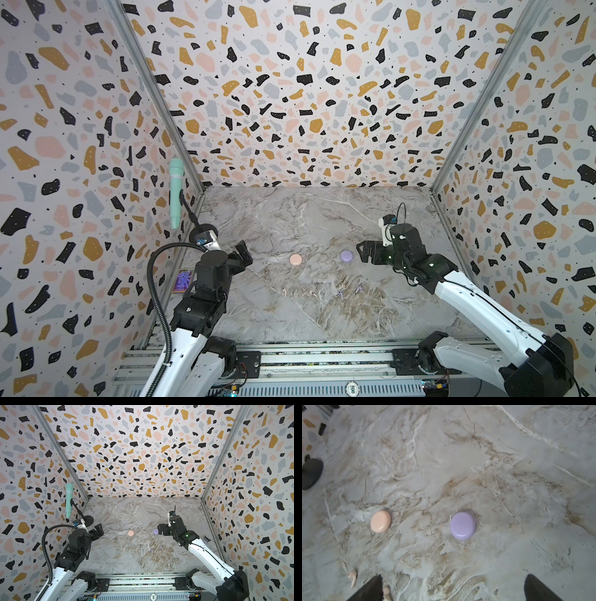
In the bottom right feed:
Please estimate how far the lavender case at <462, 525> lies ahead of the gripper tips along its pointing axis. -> ~16.1 cm
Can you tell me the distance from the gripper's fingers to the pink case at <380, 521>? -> ~29.5 cm
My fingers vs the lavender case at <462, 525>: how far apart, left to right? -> 2.0 cm right
